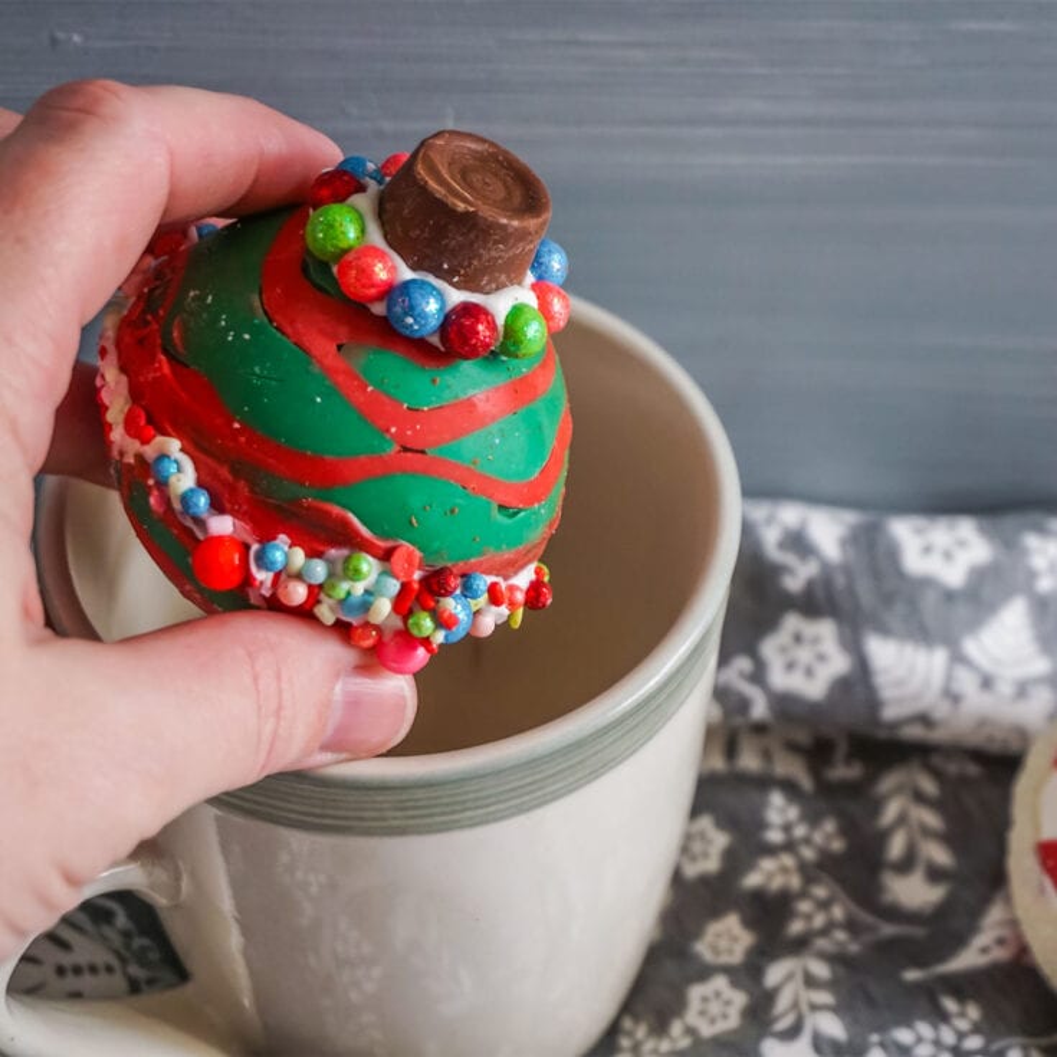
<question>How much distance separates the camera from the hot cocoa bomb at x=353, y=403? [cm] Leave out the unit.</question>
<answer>25.9</answer>
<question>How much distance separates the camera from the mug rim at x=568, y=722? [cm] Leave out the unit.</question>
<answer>27.2</answer>
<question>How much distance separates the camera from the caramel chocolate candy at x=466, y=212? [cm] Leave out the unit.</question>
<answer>25.2</answer>
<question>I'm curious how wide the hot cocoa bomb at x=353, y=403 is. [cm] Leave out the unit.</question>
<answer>5.9</answer>
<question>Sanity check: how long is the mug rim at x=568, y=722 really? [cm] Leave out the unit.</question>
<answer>9.1</answer>
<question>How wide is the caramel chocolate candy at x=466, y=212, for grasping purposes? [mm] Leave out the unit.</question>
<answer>19</answer>
